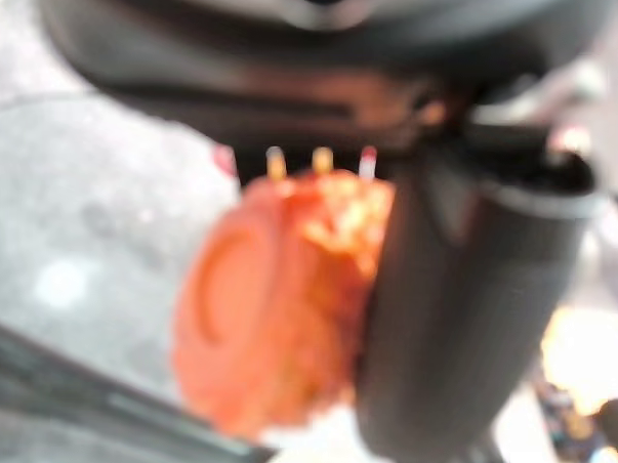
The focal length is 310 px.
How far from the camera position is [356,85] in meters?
0.048

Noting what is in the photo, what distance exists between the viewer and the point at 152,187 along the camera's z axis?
0.775 m

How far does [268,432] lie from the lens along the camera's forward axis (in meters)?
0.087

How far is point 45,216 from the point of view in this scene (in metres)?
0.580

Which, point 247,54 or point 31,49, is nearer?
point 247,54

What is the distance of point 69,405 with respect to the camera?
0.271m

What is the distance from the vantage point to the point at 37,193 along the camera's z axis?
1.912 ft

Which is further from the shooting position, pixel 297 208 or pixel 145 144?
pixel 145 144

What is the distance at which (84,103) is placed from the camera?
72.4 cm

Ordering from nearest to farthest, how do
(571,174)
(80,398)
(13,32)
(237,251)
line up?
(571,174) → (237,251) → (80,398) → (13,32)

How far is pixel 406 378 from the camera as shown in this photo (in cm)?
6.1

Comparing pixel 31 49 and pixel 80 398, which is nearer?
pixel 80 398

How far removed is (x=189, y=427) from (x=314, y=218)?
1.126 feet

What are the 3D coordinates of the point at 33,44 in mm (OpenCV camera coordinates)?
(-573, -388, 685)

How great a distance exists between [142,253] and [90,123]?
30.9 cm

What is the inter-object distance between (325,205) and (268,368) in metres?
0.047

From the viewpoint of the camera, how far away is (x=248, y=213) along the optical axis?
3.86 inches

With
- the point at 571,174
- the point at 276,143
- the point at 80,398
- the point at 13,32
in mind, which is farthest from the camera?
the point at 13,32

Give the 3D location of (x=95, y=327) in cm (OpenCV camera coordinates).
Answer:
(-38.1, 17.3, 57.1)

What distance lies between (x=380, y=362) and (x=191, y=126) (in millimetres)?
65

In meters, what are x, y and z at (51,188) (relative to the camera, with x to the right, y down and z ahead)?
(-0.475, -0.077, 0.605)

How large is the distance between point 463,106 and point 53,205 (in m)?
0.734

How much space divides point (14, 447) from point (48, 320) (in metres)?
0.182
